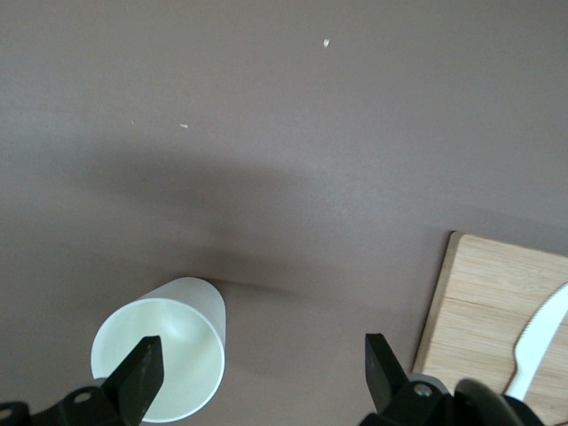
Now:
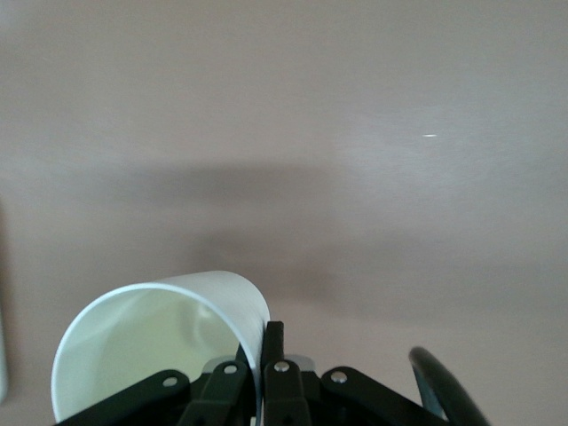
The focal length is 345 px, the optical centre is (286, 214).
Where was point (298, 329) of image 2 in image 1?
[18, 293]
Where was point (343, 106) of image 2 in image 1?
[105, 75]
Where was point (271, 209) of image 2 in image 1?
[11, 161]
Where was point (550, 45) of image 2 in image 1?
[303, 70]
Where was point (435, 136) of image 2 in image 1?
[188, 126]
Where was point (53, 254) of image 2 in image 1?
out of view
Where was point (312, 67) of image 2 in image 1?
[82, 27]
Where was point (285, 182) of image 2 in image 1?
[32, 137]
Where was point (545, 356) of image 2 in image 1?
[253, 358]
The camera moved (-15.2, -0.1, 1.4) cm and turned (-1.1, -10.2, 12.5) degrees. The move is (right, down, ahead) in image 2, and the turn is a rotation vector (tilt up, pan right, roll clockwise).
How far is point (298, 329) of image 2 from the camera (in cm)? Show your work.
Same point in image 1: (18, 293)
Lens distortion: small
With the camera's turn undone = (18, 293) rotated by (1.1, 10.2, -12.5) degrees = (125, 322)
Shift in x = 125 - 298 = -173 px
Pixels from centre = 125 - 286 = -161 px
Depth = (focal length * move right - pixels from centre * move ahead) / shift = (345 * (-15.2) - (-161) * 1.4) / (-173) = (-5244 - (-225.4)) / (-173) = -5018.6 / (-173) = 29.0 cm
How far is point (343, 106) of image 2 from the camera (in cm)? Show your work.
Same point in image 1: (105, 75)
Lens distortion: small
With the camera's turn undone = (105, 75) rotated by (1.1, 10.2, -12.5) degrees = (152, 112)
Shift in x = 152 - 343 = -191 px
Pixels from centre = 152 - 286 = -134 px
Depth = (focal length * move right - pixels from centre * move ahead) / shift = (345 * (-15.2) - (-134) * 1.4) / (-191) = (-5244 - (-187.6)) / (-191) = -5056.4 / (-191) = 26.5 cm
